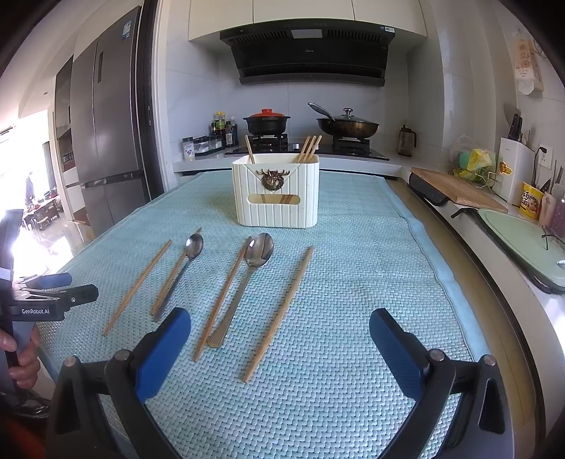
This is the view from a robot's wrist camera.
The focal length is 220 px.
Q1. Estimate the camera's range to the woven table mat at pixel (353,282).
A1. As far as I can tell, the woven table mat at pixel (353,282) is 273 millimetres from the camera.

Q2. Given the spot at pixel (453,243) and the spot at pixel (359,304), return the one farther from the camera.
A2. Measured from the camera, the farther of the spot at pixel (453,243) and the spot at pixel (359,304) is the spot at pixel (453,243).

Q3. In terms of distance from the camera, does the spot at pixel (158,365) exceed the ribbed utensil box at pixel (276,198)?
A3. No

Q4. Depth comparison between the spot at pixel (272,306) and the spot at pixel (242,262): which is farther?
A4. Measured from the camera, the farther of the spot at pixel (272,306) and the spot at pixel (242,262) is the spot at pixel (242,262).

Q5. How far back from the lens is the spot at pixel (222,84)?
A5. The range from the camera to the spot at pixel (222,84) is 1136 millimetres.

